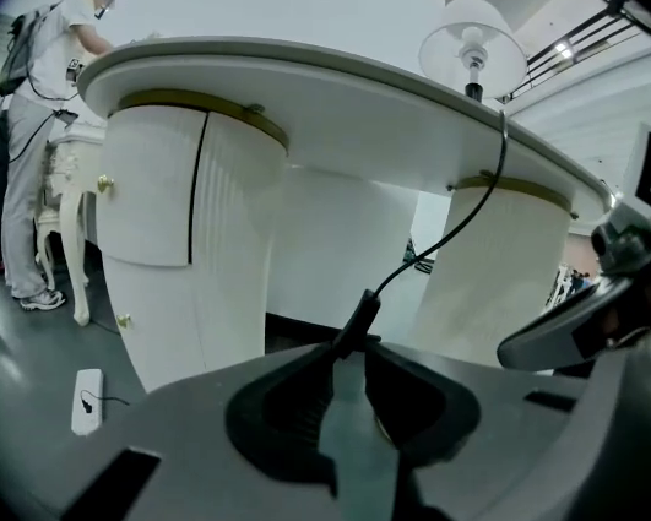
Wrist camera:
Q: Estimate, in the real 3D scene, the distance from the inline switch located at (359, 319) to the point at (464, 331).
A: 331 millimeters.
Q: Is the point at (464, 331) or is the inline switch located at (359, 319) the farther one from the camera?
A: The point at (464, 331).
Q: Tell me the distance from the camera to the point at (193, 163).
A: 207 millimeters.
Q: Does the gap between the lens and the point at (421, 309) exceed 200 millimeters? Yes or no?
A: Yes.
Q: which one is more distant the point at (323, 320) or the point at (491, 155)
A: The point at (323, 320).
